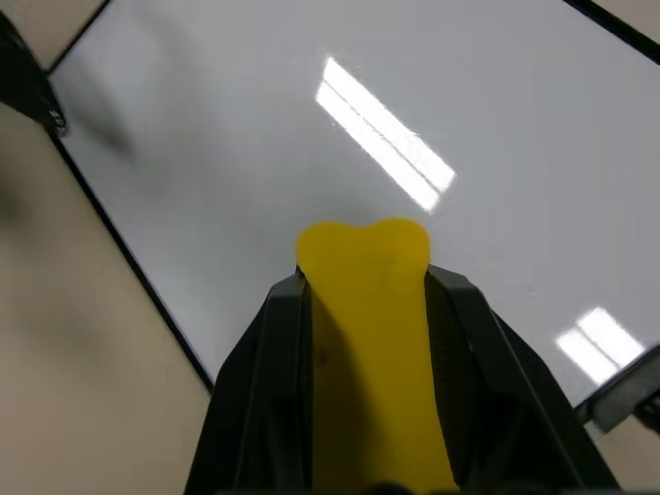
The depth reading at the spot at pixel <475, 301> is 0.077m.
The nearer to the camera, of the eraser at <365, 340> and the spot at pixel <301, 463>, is the spot at pixel <301, 463>.
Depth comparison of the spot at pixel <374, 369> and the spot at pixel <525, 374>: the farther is the spot at pixel <374, 369>.
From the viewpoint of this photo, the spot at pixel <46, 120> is 0.136m away.
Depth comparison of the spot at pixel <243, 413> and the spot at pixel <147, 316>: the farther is the spot at pixel <147, 316>.
